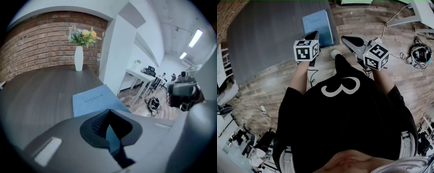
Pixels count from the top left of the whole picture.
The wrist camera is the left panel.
<question>distance from camera to point (98, 70) (centimeters)?</question>
<answer>81 cm.</answer>
<question>Let me know the depth of point (130, 88). [centimeters]</question>
<answer>189 cm.</answer>
<question>If you measured straight from point (130, 88) to the white pillar seen at (116, 64) with a ruler, what would you get (centimeters)?</question>
<answer>145 cm.</answer>
<question>Looking at this photo, what's the depth of the white pillar seen at (116, 64) (centimeters)?</question>
<answer>70 cm.</answer>
